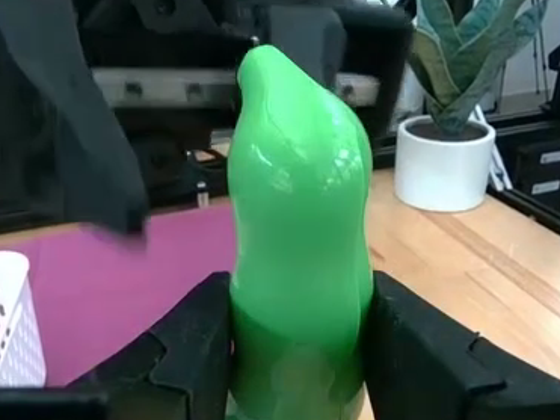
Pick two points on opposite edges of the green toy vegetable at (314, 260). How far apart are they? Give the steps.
Physical size ≈ 2.4 cm
Opposite edges: (236, 259), (369, 262)
Apparent size = √((369 − 236)² + (262 − 259)²) = 133 px
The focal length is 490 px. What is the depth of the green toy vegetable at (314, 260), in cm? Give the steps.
Distance from the camera = focal length × physical size ÷ apparent size = 490 × 2.4 ÷ 133 = 8.8 cm
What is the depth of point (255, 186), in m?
0.081
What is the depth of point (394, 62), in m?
0.183
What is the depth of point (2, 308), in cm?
30.8
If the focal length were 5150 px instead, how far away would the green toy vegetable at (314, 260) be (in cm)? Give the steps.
Distance from the camera = focal length × physical size ÷ apparent size = 5150 × 2.4 ÷ 133 = 92.9 cm
